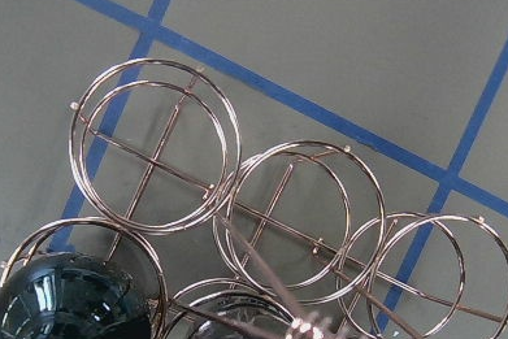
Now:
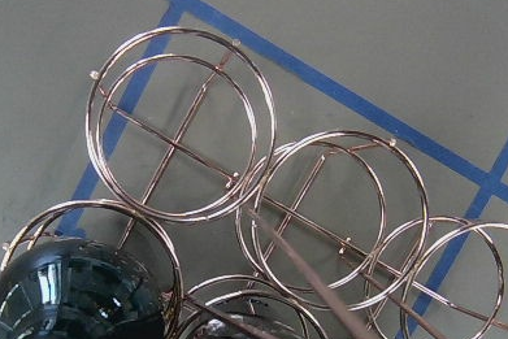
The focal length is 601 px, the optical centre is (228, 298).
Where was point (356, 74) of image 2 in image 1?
[316, 87]
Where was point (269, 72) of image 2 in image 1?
[236, 91]
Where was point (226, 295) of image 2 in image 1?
[208, 296]
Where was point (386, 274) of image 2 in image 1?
[357, 269]
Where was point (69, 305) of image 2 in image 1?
[64, 311]
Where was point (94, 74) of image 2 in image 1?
[74, 105]
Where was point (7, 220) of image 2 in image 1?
[1, 241]
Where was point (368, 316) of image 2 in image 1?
[342, 310]
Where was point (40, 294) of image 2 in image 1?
[38, 303]
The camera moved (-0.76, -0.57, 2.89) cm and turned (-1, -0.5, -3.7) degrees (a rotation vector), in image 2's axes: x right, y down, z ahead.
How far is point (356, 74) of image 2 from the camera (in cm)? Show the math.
Same point in image 1: (316, 87)
Lens distortion: small
Corrected for the turn = (316, 87) rotated by (1, 0.5, 3.7) degrees = (336, 81)
Disparity in x = 336 - 356 = -20 px
Pixels from centre = 336 - 228 = 108 px
Depth = (focal length * move right - pixels from centre * move ahead) / disparity = (601 * (-0.76) - 108 * 2.89) / (-20) = (-456.76 - 312.12) / (-20) = -768.88 / (-20) = 38.4 cm
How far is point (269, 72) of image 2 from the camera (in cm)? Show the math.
Same point in image 1: (236, 91)
Lens distortion: small
Corrected for the turn = (236, 91) rotated by (1, 0.5, 3.7) degrees = (255, 80)
Disparity in x = 255 - 269 = -14 px
Pixels from centre = 255 - 228 = 27 px
Depth = (focal length * move right - pixels from centre * move ahead) / disparity = (601 * (-0.76) - 27 * 2.89) / (-14) = (-456.76 - 78.03) / (-14) = -534.79 / (-14) = 38.2 cm
